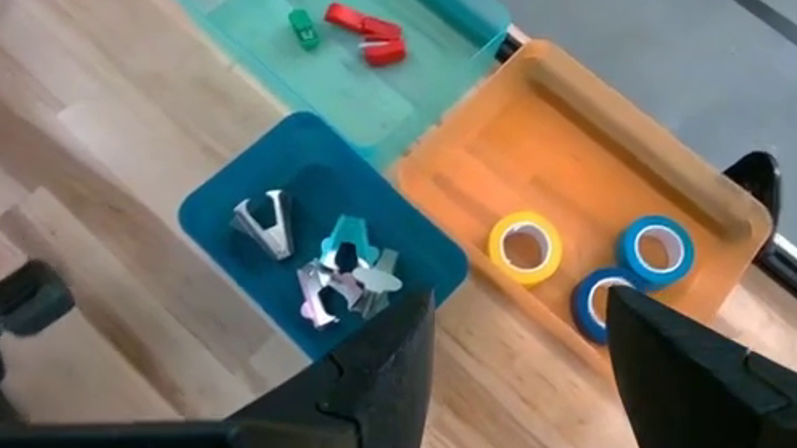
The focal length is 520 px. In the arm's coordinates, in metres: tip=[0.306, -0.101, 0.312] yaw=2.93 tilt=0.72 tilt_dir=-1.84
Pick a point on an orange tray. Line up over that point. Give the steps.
Orange tray: pixel (545, 145)
Spot straight below the gripper: (469, 384)
Gap right in the image ≈ 0.069 m
Gap up in the image ≈ 0.213 m
Image right, in the arm's axes = (cos(yaw), sin(yaw)) = (cos(2.93), sin(2.93)) = (-0.978, 0.210)
Image up, in the arm's axes = (-sin(yaw), cos(yaw)) = (-0.210, -0.978)
Move = gap right · image right + gap up · image up = 0.069 · (-0.978, 0.210) + 0.213 · (-0.210, -0.978) = (-0.112, -0.194) m
Target = tip + move = (0.306, -0.101) + (-0.112, -0.194) = (0.194, -0.295) m
Distance to move = √((-0.112)² + (-0.194)²) = 0.224 m
Lined up already (within 0.02 m)? 0.224 ≥ 0.02, so no
